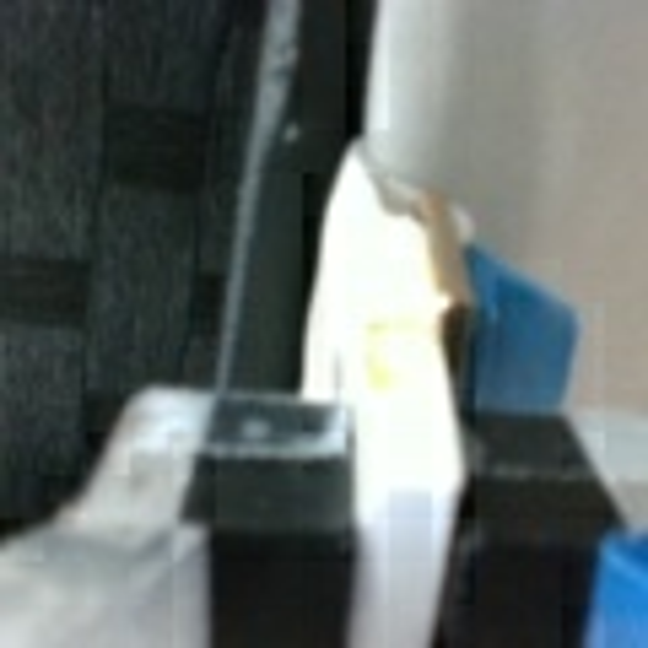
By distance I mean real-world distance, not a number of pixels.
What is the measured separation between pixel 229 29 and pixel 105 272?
0.328 feet

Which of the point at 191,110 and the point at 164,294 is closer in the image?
the point at 191,110

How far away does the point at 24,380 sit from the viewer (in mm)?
327

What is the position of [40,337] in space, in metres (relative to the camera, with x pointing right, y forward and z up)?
(-0.120, 0.319, 0.005)

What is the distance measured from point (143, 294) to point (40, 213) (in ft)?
0.152

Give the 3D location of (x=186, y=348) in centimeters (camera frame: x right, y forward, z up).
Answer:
(-6.6, 33.2, 0.1)

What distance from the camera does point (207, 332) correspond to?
330 millimetres

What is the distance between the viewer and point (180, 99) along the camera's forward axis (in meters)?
0.282

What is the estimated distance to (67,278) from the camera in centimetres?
30.8

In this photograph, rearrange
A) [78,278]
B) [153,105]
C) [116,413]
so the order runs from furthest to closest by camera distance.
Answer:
[116,413]
[78,278]
[153,105]

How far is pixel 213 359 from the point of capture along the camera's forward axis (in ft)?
1.106

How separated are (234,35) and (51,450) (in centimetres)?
18.5

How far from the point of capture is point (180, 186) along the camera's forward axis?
29.7 cm

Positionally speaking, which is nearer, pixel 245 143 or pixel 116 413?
pixel 245 143

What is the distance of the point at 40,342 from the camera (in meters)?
0.320

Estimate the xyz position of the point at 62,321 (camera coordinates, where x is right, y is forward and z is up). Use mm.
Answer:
(-111, 317, 11)

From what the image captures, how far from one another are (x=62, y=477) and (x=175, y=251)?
11.7 centimetres

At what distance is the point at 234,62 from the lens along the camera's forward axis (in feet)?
0.914

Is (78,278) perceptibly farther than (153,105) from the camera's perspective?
Yes

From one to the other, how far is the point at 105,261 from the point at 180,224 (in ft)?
0.105

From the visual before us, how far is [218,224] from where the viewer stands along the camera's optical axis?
1.007 feet

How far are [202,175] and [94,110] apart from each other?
1.62 inches

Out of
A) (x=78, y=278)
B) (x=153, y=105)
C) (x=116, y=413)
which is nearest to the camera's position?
(x=153, y=105)
